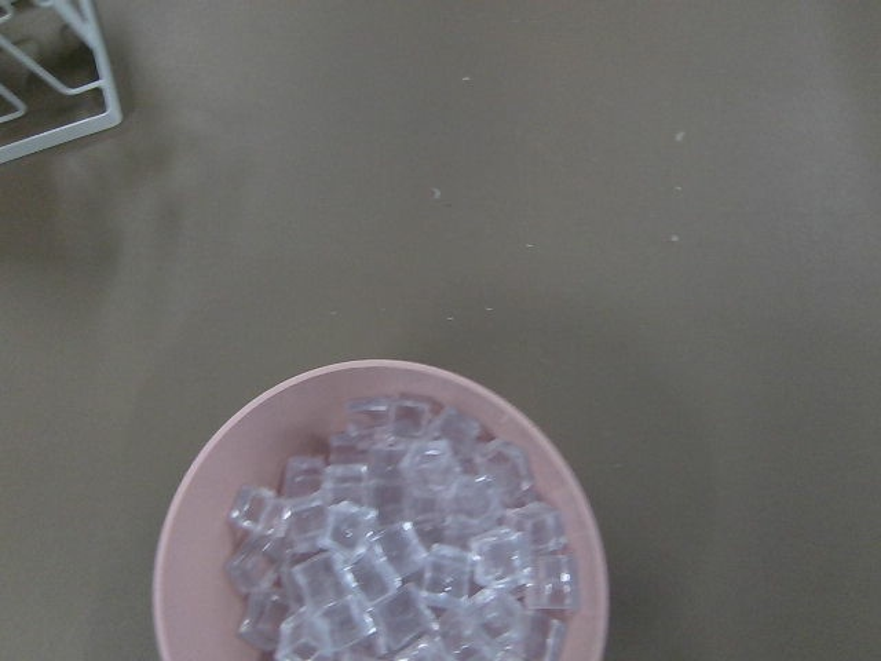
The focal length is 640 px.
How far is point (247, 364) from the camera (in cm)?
40.4
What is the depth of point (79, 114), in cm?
44.7
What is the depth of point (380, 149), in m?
0.43
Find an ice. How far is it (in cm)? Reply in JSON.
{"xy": [552, 588], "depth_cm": 30.4}
